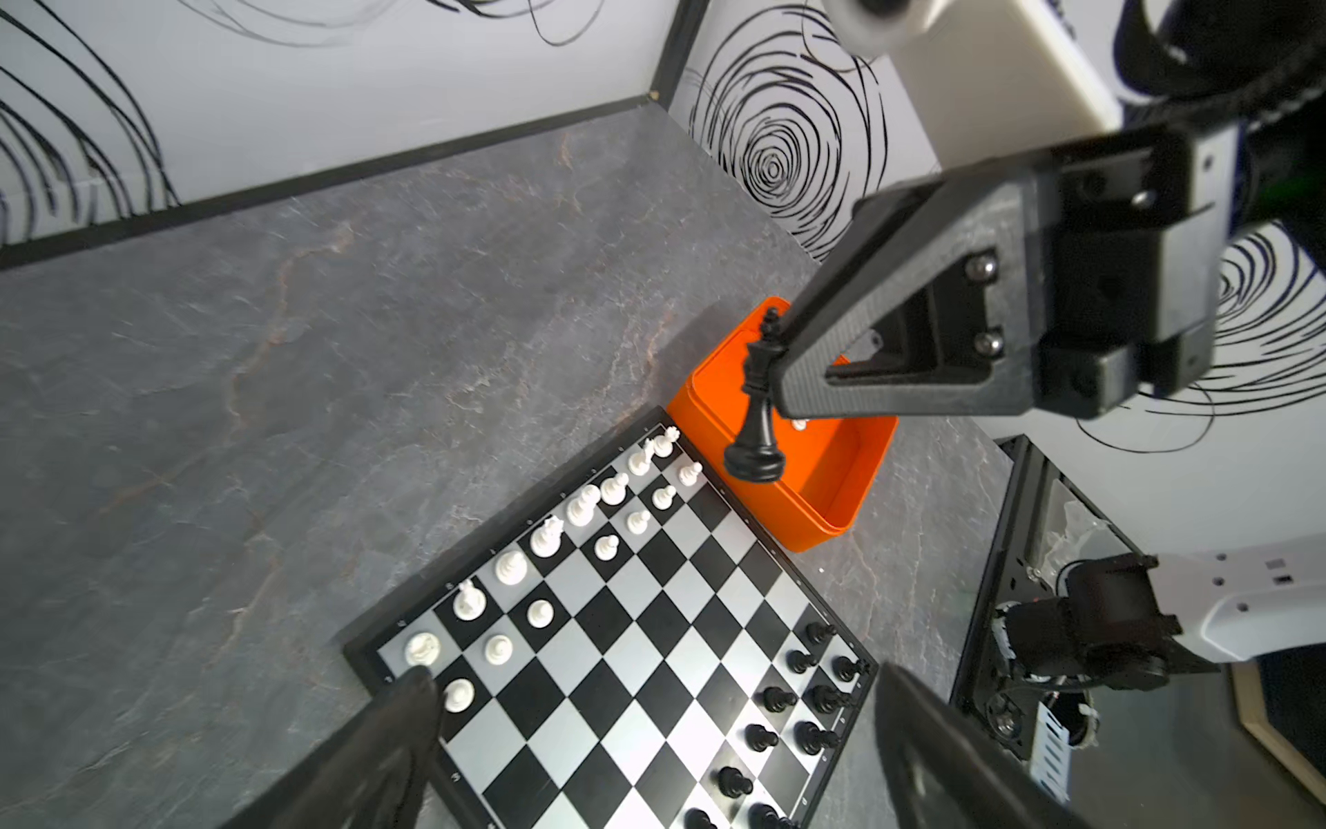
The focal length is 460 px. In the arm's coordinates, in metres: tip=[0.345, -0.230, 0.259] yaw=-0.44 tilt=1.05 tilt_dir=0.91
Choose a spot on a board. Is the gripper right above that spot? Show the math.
Board: at (596, 735)
Where the gripper would land: (517, 716)
Offset right in the picture ≈ 0.050 m
Offset up in the picture ≈ -0.010 m
Picture right, in the arm's axes = (cos(yaw), sin(yaw)) = (cos(-0.44), sin(-0.44)) = (0.905, -0.426)
Picture up, in the arm's axes = (-sin(yaw), cos(yaw)) = (0.426, 0.905)
Move = offset right × picture right + offset up × picture up = 0.050 × (0.905, -0.426) + (-0.010) × (0.426, 0.905) = (0.041, -0.030) m
New position = tip + move = (0.345, -0.230) + (0.041, -0.030) = (0.386, -0.260) m
Distance to move = √(0.041² + (-0.030)²) = 0.051 m
Lined up (within 0.02 m)? 0.051 ≥ 0.02, so no
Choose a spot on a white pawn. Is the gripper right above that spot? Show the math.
White pawn: at (615, 488)
Where the gripper would land: (517, 716)
Offset right in the picture ≈ 0.053 m
Offset up in the picture ≈ 0.142 m
Picture right, in the arm's axes = (cos(yaw), sin(yaw)) = (cos(-0.44), sin(-0.44)) = (0.905, -0.426)
Picture up, in the arm's axes = (-sin(yaw), cos(yaw)) = (0.426, 0.905)
Move = offset right × picture right + offset up × picture up = 0.053 × (0.905, -0.426) + 0.142 × (0.426, 0.905) = (0.108, 0.106) m
New position = tip + move = (0.345, -0.230) + (0.108, 0.106) = (0.453, -0.124) m
Distance to move = √(0.108² + 0.106²) = 0.151 m
Lined up (within 0.02 m)? 0.151 ≥ 0.02, so no
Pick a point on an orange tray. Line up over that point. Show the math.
Orange tray: at (836, 481)
Where the gripper would land: (517, 716)
Offset right in the picture ≈ 0.296 m
Offset up in the picture ≈ 0.195 m
Picture right, in the arm's axes = (cos(yaw), sin(yaw)) = (cos(-0.44), sin(-0.44)) = (0.905, -0.426)
Picture up, in the arm's axes = (-sin(yaw), cos(yaw)) = (0.426, 0.905)
Move = offset right × picture right + offset up × picture up = 0.296 × (0.905, -0.426) + 0.195 × (0.426, 0.905) = (0.351, 0.050) m
New position = tip + move = (0.345, -0.230) + (0.351, 0.050) = (0.696, -0.180) m
Distance to move = √(0.351² + 0.050²) = 0.355 m
Lined up before moving (within 0.02 m)? 0.355 ≥ 0.02, so no
